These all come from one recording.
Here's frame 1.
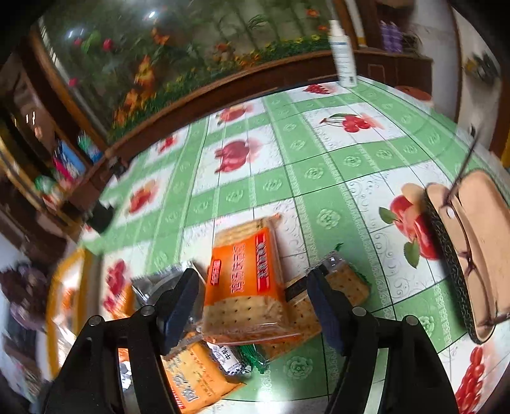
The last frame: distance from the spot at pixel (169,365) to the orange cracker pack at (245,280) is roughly 11.0 cm
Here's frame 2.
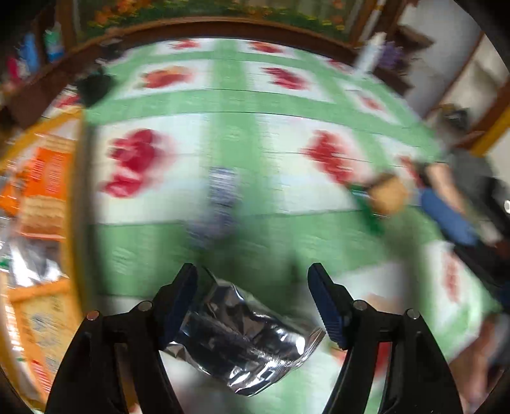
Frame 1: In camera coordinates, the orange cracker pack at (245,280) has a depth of 13.3 cm.
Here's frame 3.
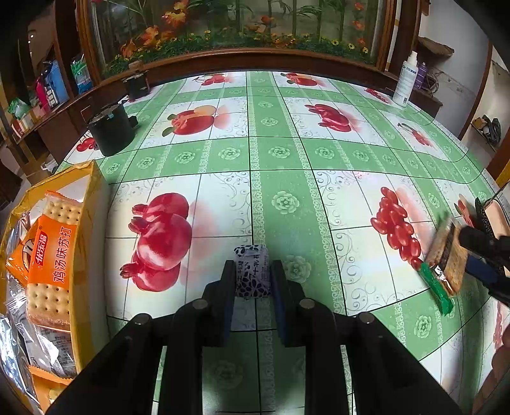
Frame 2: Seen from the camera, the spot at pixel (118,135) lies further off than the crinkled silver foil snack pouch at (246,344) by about 7.9 cm.
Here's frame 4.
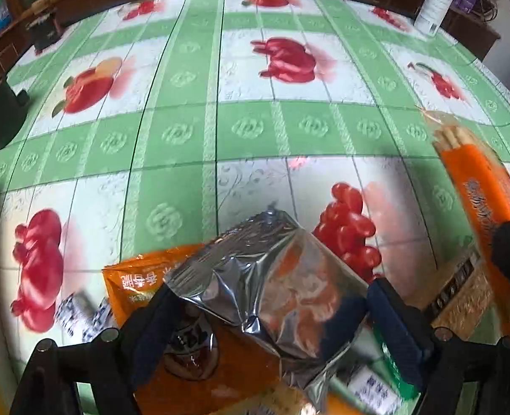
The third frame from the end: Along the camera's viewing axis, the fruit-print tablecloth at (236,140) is 19.2 cm out.
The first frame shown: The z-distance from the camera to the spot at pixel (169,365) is 12.6 cm.
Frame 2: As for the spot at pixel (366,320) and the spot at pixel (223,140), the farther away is the spot at pixel (223,140).
